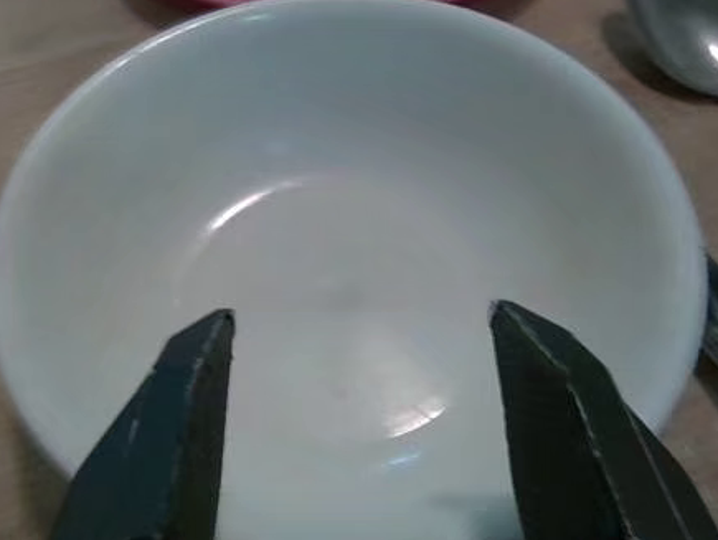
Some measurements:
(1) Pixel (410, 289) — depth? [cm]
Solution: About 18.9 cm
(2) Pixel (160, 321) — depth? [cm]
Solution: About 17.7 cm
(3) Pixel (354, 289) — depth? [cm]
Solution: About 19.1 cm
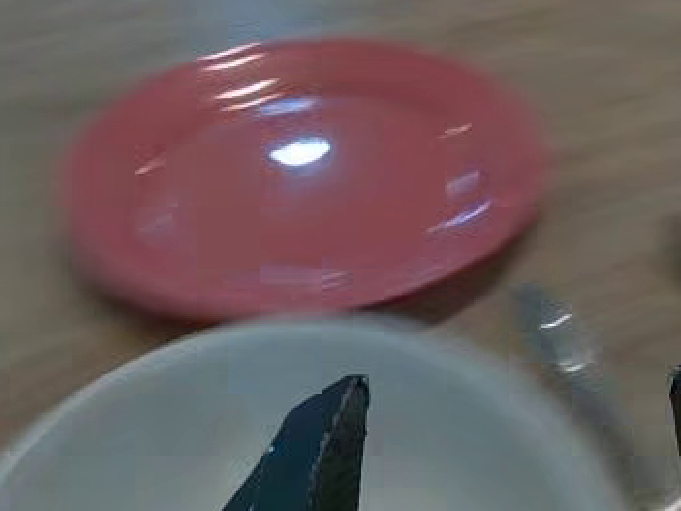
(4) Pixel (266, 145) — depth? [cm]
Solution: About 39.3 cm
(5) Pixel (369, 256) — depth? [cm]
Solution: About 32.3 cm
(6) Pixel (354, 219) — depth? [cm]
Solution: About 34.5 cm
